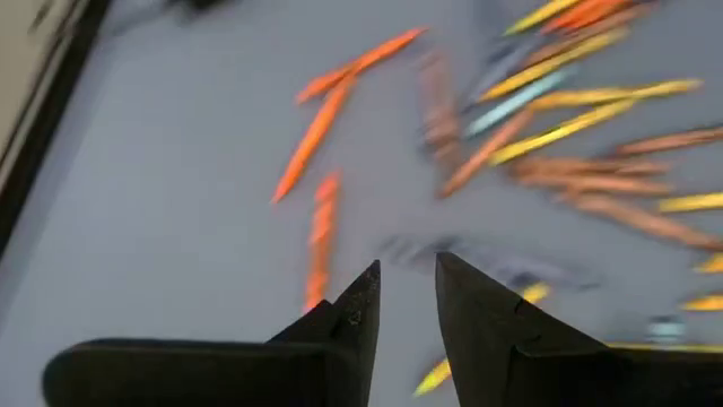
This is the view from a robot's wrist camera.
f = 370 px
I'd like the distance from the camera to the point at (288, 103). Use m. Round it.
roughly 0.27 m
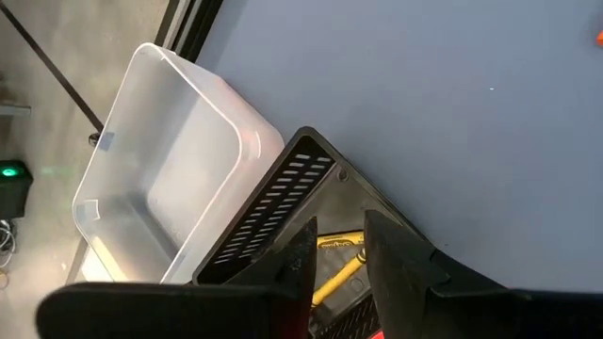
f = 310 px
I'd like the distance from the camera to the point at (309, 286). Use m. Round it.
roughly 0.08 m
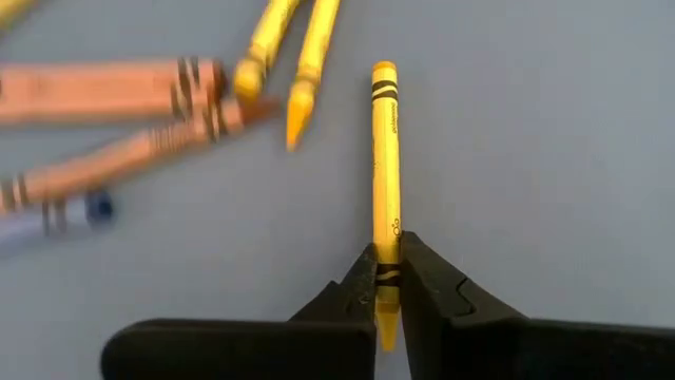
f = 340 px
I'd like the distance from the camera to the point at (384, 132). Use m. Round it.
roughly 0.11 m
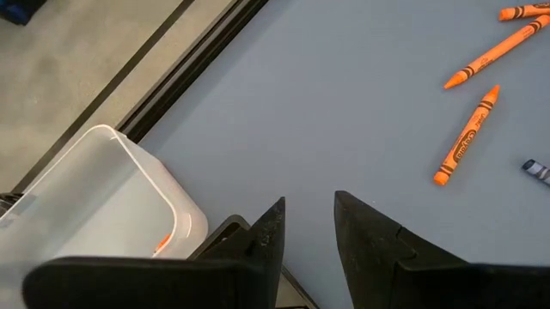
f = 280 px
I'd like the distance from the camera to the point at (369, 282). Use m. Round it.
roughly 0.07 m
